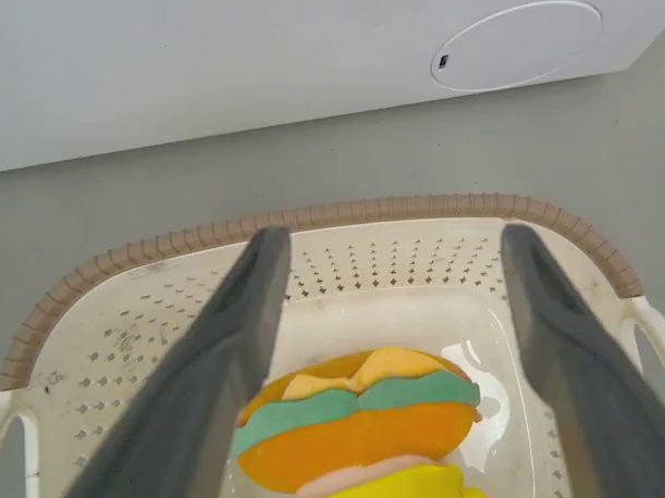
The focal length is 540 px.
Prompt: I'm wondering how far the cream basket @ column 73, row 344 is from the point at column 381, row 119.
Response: Approximately 0.27m

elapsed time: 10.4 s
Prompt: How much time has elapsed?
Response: The elapsed time is 10.4 s.

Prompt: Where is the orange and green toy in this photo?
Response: Inside the cream basket

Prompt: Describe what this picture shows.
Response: An open gripper with two dark fingers is above a cream plastic basket holding colourful toy food, with a white appliance-like panel behind it on a grey floor.

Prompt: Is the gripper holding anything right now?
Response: No, its two dark fingers are open with nothing gripped between them.

